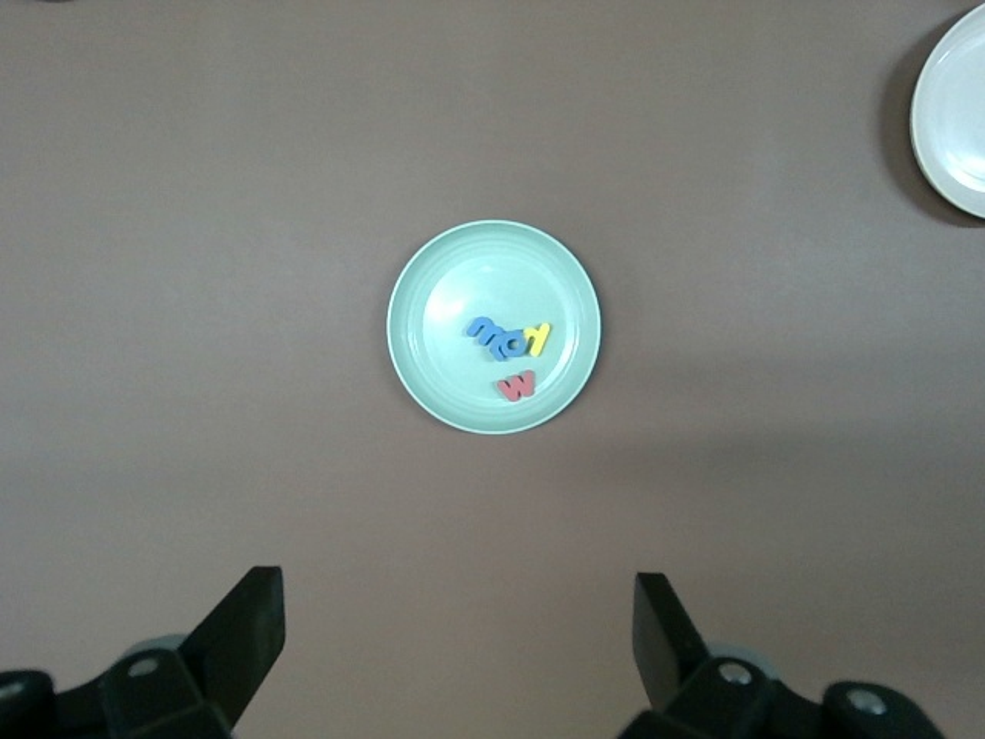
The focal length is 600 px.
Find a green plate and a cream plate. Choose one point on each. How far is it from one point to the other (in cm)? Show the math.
Green plate: at (448, 284), depth ≈ 57.5 cm
Cream plate: at (954, 108), depth ≈ 54.4 cm
Gap in the image plane ≈ 49.2 cm
Depth gap = 57.5 - 54.4 = 3.1 cm
Total distance = sqrt(gap in the image plane^2 + depth gap^2) = sqrt(49.2^2 + 3.1^2) = 49.3 cm
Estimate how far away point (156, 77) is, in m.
0.570
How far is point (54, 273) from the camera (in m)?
0.587
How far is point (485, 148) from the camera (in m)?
0.569
